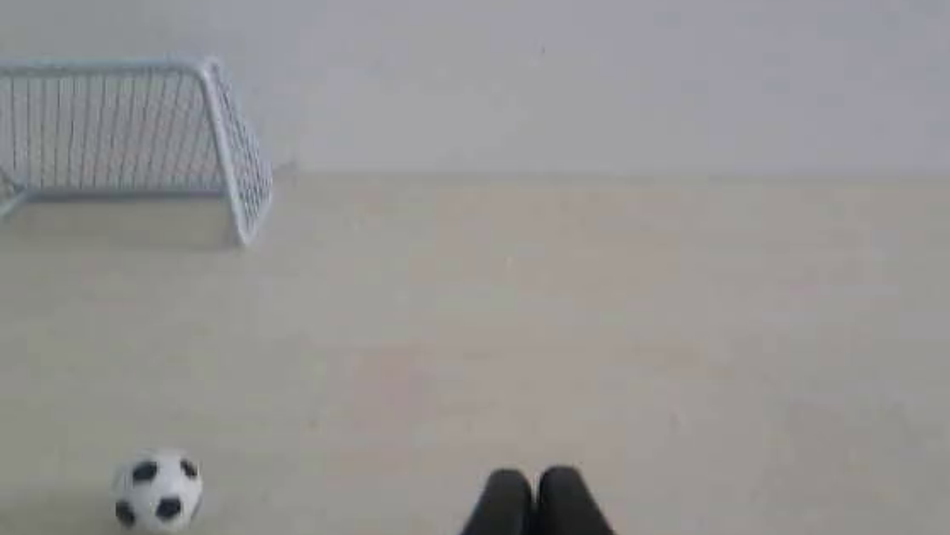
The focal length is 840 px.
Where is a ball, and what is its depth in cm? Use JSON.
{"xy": [159, 489], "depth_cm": 34.1}
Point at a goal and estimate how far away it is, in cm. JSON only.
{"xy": [145, 135], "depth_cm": 61.4}
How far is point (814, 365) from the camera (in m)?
0.453
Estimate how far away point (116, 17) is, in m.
0.612
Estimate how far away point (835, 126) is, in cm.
63.3
